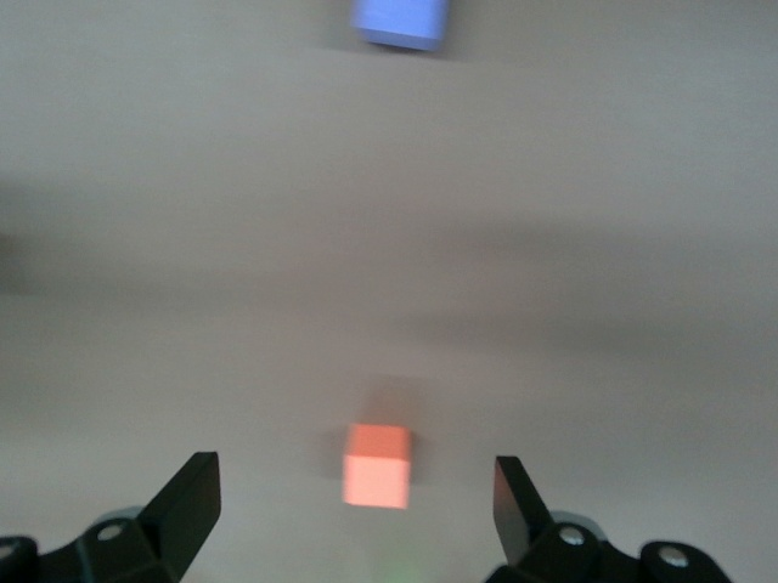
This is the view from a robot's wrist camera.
Operator question: how far should I jog the arm left/right and up/down to center on the blue block at x=398, y=23? (in millimetres) Roughly is fine. Reply in plain English.

I'd say 17mm to the right and 240mm up.

With 100mm more along my pointing direction, would I still be short of the blue block at x=398, y=23?

yes

